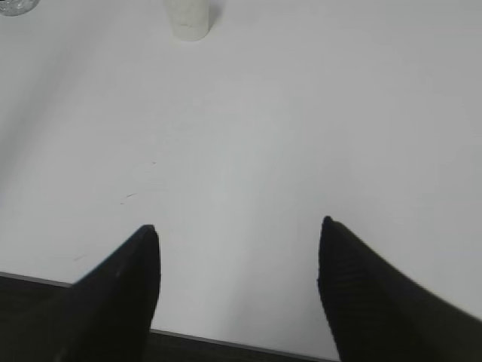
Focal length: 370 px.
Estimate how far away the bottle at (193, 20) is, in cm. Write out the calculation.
Real span ≈ 5.3 cm
Edges: (170, 20), (208, 20)
Apparent span = 208 - 170 = 38 px
Depth = focal length * real span / apparent span = 370 * 5.3 / 38 = 51.6 cm
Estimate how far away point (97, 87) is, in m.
0.483
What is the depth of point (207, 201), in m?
0.384
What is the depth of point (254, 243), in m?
0.357
